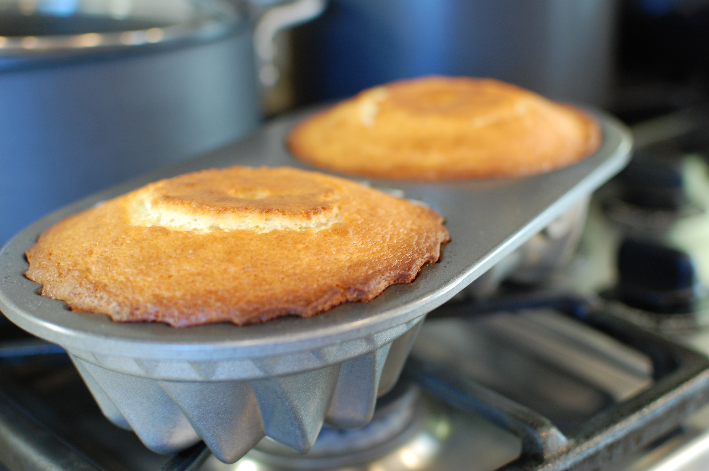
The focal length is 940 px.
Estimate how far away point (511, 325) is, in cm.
54.0
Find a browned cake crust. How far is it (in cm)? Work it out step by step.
Location: (236, 249)
Endpoints: (32, 263), (446, 231)
Span in the image = √((446 - 32)² + (263 - 231)²) = 415 px
Actual span ≈ 16.2 cm
Distance from the camera = focal length · actual span / span in the image = 940 · 16.2 / 415 = 36.7 cm
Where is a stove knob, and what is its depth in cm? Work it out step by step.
Location: (656, 278)
Endpoints: (617, 257), (696, 299)
Span in the image = √((696 - 617)² + (299 - 257)²) = 89 px
Actual span ≈ 5.0 cm
Distance from the camera = focal length · actual span / span in the image = 940 · 5.0 / 89 = 52.8 cm
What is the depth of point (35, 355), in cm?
46.2
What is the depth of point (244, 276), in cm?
34.9
